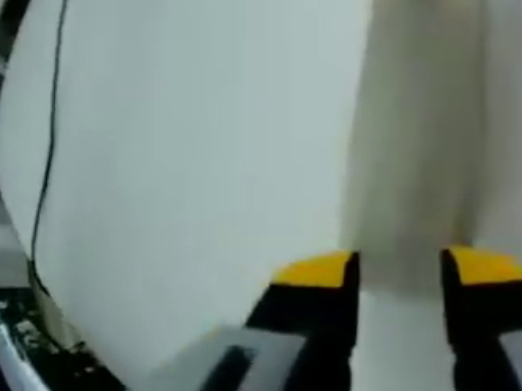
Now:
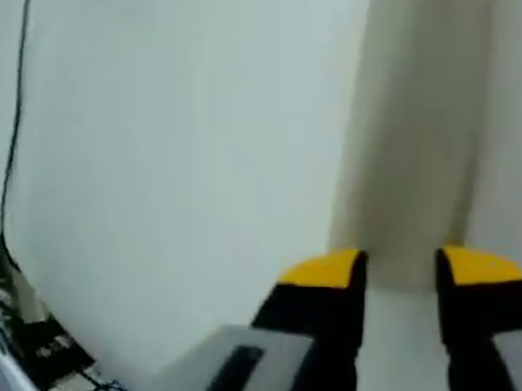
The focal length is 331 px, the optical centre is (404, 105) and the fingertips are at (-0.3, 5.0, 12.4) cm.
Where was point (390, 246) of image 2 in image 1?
[395, 249]
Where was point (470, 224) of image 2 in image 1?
[479, 227]
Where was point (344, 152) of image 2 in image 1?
[353, 164]
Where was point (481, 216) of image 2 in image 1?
[490, 219]
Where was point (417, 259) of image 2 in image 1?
[423, 261]
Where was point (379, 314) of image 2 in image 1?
[378, 315]
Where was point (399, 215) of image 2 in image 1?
[405, 217]
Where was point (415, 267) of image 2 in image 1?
[422, 269]
